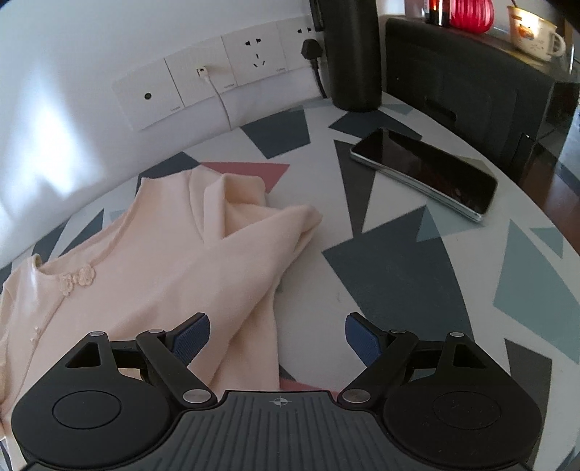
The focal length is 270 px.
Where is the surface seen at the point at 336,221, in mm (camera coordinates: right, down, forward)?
(54, -29, 249)

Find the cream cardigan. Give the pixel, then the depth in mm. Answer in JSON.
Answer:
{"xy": [174, 261], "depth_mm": 241}

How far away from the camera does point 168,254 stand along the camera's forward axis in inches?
9.77

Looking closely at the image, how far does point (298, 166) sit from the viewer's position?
1.007ft

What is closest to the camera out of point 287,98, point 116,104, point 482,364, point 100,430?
point 100,430

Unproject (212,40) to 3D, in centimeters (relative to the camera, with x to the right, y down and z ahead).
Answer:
(-9.4, -30.3, 29.2)

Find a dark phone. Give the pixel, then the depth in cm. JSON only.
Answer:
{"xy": [428, 174], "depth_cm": 24.7}

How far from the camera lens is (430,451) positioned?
0.115 ft

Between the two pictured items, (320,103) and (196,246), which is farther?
(320,103)

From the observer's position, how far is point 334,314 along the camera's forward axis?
19.7cm

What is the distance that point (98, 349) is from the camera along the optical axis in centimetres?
7.4

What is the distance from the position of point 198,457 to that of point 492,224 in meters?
0.294

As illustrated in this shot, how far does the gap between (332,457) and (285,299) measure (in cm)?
17.4

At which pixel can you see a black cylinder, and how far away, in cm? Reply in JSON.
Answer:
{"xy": [353, 54], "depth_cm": 29.5}

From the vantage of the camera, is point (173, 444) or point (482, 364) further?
point (482, 364)

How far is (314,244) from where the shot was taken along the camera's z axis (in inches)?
9.38

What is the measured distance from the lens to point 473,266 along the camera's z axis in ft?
0.626

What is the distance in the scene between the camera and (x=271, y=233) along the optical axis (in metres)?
0.191

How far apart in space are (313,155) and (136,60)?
28.9 centimetres

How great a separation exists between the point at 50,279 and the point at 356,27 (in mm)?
527
